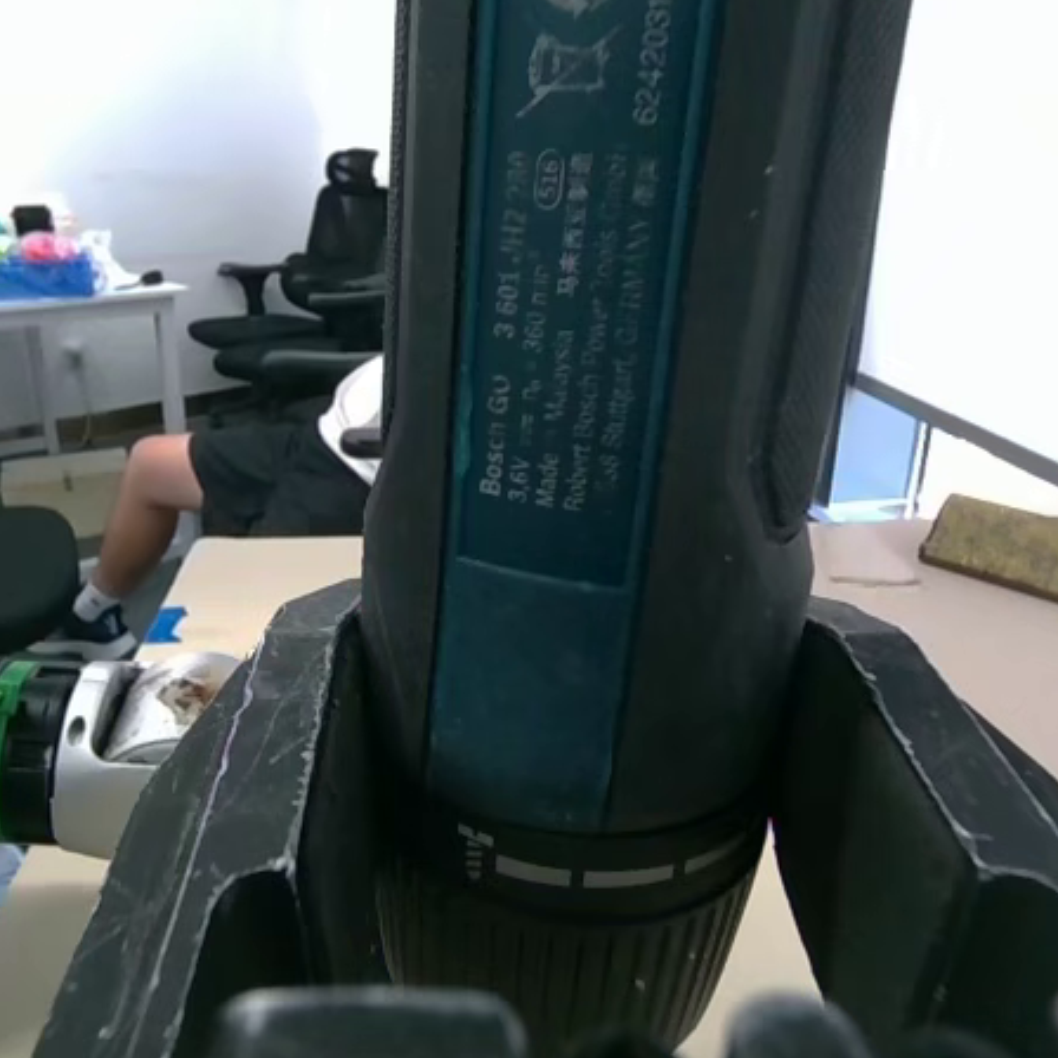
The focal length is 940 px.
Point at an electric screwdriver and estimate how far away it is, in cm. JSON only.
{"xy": [643, 126], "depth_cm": 5.7}
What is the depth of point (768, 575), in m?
0.067
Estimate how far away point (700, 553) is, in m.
0.064
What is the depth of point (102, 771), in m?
0.273
